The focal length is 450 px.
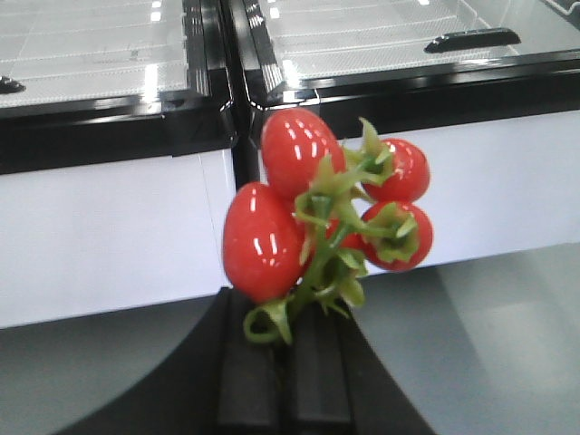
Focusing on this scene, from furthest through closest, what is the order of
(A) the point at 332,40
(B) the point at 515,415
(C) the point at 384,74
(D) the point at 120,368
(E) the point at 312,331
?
(D) the point at 120,368 > (B) the point at 515,415 > (A) the point at 332,40 > (C) the point at 384,74 > (E) the point at 312,331

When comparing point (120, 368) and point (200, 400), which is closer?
point (200, 400)

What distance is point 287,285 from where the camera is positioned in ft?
0.336

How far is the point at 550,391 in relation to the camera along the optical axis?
46.58 inches

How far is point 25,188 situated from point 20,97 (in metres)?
0.146

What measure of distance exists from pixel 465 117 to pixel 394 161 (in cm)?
70.6

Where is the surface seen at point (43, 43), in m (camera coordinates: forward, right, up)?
(0.877, -0.455, 0.300)

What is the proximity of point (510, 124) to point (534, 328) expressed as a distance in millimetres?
804

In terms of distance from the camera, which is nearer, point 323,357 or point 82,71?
point 323,357

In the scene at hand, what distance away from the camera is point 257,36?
843 mm

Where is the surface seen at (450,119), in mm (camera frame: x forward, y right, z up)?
(750, 286, 131)

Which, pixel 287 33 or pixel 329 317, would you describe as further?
pixel 287 33

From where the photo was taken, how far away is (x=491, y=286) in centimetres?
141.4

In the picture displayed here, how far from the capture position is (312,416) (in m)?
0.076

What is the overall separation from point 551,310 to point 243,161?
111.2cm

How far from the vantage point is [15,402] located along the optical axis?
121.2cm

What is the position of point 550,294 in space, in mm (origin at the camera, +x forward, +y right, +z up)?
(1387, 833, -299)

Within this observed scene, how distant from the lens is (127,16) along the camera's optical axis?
3.092 ft

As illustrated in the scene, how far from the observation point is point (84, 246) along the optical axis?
0.858m

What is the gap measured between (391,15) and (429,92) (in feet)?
0.974

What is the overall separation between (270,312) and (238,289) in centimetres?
1.0

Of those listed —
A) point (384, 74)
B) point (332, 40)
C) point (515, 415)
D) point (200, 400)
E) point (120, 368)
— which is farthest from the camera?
point (120, 368)

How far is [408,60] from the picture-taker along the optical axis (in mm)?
787
